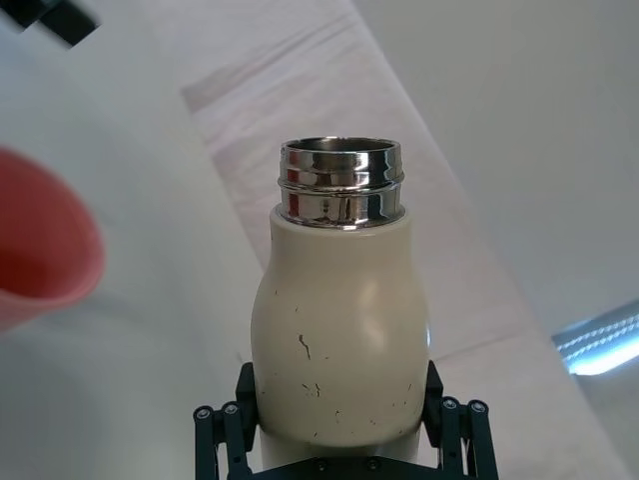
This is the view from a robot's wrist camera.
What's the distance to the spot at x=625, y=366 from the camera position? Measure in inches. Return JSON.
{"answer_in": 27.4}

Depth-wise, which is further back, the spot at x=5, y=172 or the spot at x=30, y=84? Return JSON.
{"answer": "spot at x=30, y=84"}

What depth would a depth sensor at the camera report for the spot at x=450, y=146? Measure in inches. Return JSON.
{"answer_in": 31.0}

